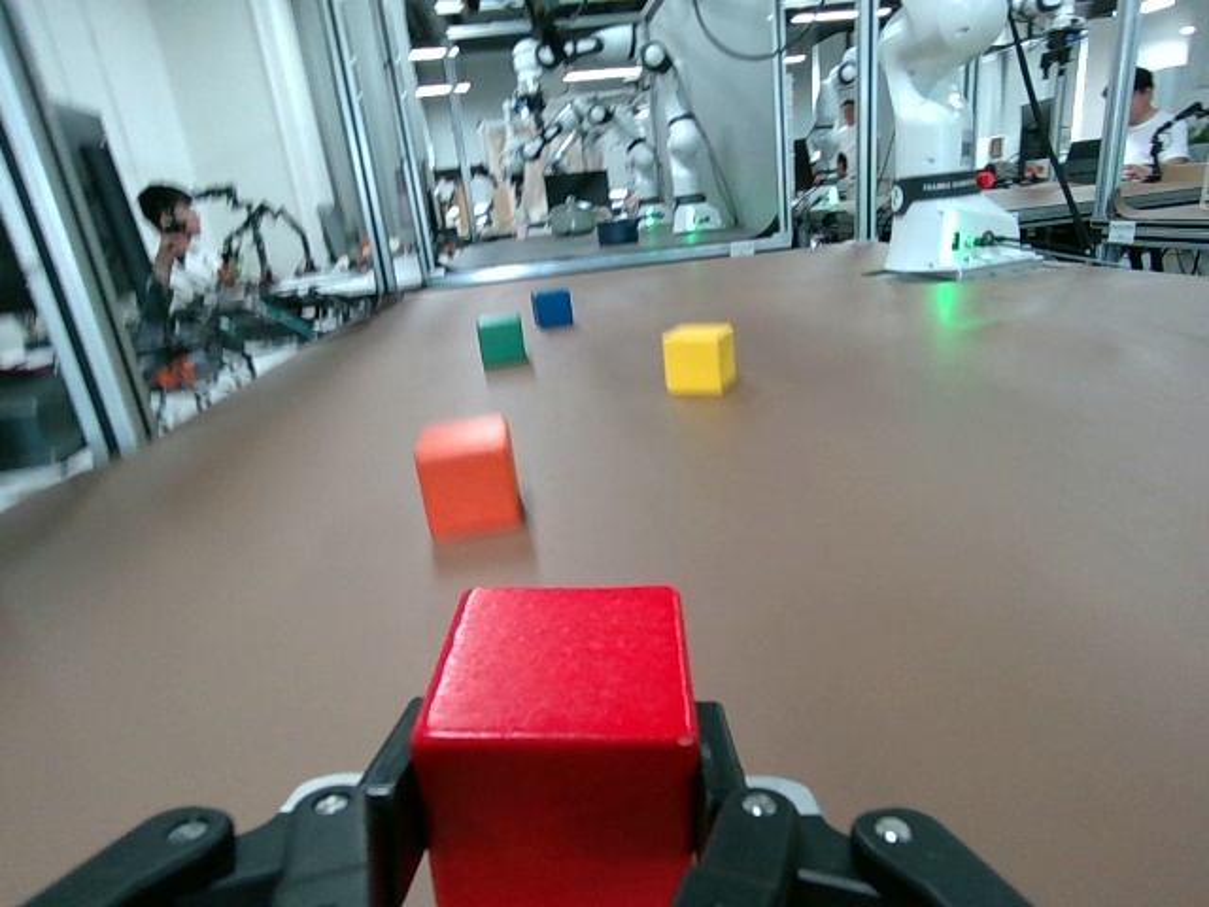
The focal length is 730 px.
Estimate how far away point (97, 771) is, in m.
0.25
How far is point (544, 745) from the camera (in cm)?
11.6
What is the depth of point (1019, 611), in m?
0.28
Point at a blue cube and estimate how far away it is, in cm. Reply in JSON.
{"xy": [552, 303], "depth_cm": 105.7}
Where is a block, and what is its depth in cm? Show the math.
Position in the image: (556, 741)
Opposite edges: (412, 747), (699, 747)
Span in the image = 699 − 412 = 287 px
Physical span ≈ 4.7 cm
Depth = focal length × physical span / span in the image = 730 × 4.7 / 287 = 12.0 cm
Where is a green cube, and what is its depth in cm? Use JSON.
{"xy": [501, 339], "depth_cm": 83.0}
